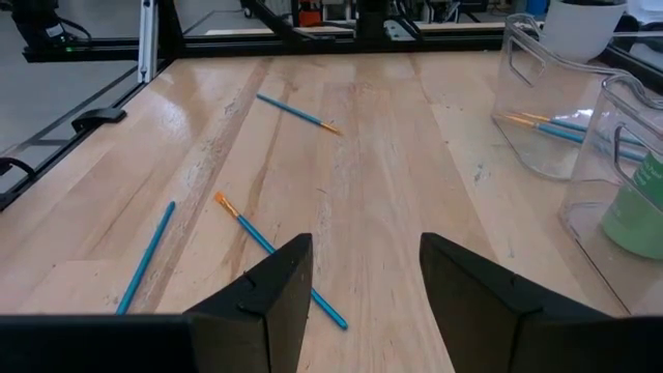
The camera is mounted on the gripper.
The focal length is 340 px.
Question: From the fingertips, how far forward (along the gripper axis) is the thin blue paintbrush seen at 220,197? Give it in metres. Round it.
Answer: ~0.19 metres

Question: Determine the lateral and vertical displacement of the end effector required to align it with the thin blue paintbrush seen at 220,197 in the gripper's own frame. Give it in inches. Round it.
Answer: Left 5 inches / down 2 inches

